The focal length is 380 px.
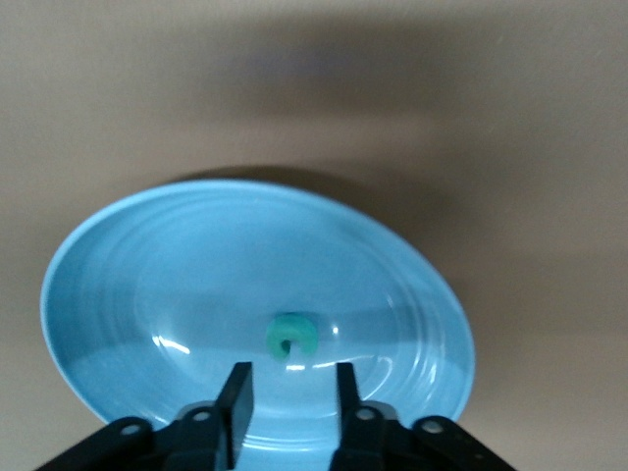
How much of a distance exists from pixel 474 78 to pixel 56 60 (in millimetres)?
149

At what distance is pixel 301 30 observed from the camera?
0.126 metres

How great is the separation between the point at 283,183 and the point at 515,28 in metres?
0.096

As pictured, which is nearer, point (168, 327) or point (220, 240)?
point (220, 240)

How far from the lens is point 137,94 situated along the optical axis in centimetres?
14.1

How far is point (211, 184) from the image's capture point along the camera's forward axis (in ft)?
0.426

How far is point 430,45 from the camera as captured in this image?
12.6 cm

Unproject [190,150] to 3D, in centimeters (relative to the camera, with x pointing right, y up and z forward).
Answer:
(-5.0, 3.5, 15.0)

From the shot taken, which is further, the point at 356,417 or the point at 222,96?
the point at 222,96

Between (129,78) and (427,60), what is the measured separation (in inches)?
4.20

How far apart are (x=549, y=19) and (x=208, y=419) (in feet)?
0.535

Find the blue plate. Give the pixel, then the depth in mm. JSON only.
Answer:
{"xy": [137, 285], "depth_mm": 178}

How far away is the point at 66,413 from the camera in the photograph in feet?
0.817

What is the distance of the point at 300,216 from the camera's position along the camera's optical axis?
5.81 inches

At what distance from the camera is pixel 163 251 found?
16.7cm

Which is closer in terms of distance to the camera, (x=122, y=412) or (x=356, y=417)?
(x=356, y=417)

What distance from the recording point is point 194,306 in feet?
0.603

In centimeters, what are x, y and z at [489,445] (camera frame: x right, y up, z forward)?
(10.5, -12.6, 23.1)
